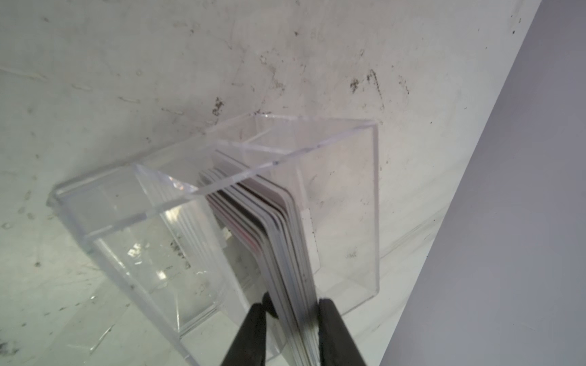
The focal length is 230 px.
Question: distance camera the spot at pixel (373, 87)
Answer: 6.7 in

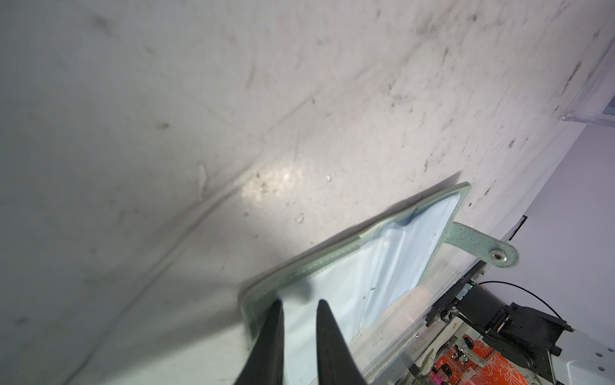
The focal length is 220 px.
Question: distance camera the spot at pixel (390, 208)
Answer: 4.0 in

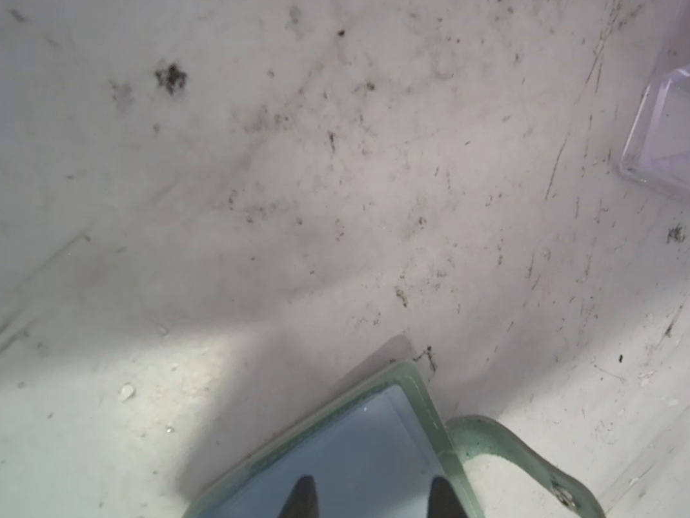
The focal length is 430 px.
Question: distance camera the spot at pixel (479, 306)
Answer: 5.8 in

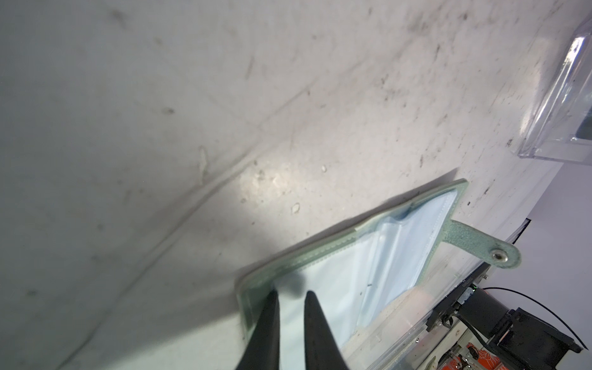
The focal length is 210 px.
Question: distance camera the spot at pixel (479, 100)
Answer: 4.4 in

